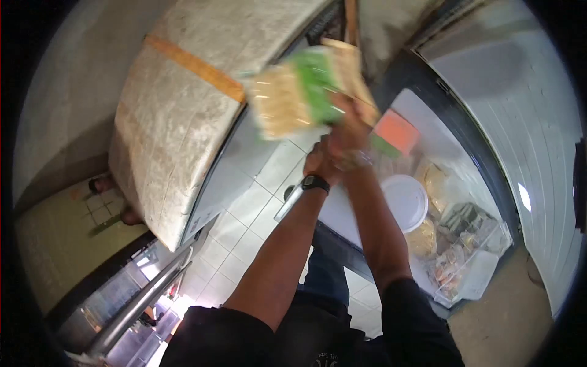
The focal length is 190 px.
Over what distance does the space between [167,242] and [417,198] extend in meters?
1.042

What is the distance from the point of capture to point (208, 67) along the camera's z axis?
14.55 inches

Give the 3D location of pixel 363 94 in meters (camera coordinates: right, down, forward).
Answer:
(0.104, -0.147, 0.270)

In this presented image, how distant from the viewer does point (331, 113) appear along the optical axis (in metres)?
0.290

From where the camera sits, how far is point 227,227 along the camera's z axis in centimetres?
149.6

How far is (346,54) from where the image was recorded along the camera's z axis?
251mm

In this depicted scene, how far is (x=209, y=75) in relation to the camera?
1.239ft

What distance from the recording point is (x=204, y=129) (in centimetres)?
42.4

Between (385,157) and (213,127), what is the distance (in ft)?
2.549

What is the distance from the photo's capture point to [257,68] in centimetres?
36.6

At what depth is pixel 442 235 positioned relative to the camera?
845 millimetres

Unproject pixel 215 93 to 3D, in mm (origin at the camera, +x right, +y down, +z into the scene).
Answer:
(-209, -224, 392)

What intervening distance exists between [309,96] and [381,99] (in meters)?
0.263

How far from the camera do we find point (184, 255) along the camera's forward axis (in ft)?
4.169

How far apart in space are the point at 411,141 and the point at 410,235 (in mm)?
467

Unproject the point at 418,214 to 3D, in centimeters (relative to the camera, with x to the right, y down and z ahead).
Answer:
(47.5, 12.0, 64.2)
